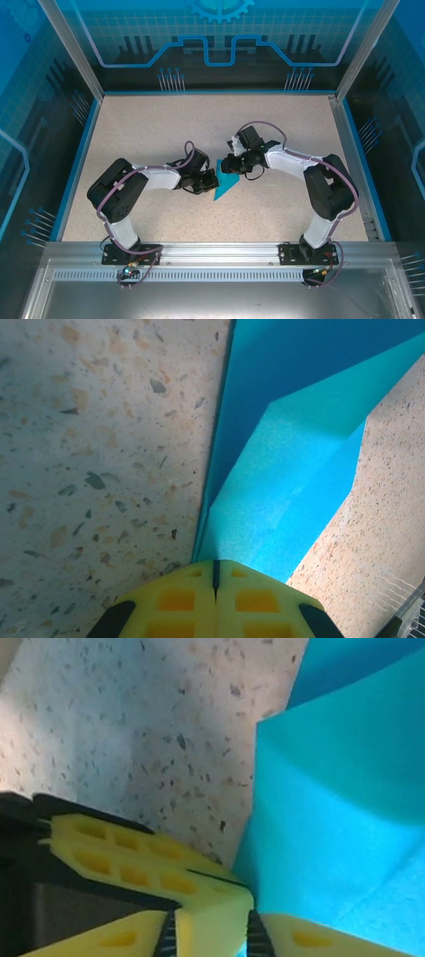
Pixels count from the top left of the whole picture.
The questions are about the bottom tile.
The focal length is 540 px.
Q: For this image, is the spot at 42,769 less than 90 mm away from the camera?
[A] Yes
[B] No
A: B
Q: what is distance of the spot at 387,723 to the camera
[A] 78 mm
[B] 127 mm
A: B
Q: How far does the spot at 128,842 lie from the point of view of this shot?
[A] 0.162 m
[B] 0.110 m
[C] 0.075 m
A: A
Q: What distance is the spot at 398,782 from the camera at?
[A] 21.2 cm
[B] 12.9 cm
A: B
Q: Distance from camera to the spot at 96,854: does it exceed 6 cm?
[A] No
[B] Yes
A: B
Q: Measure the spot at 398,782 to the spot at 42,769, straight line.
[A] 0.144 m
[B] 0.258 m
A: A
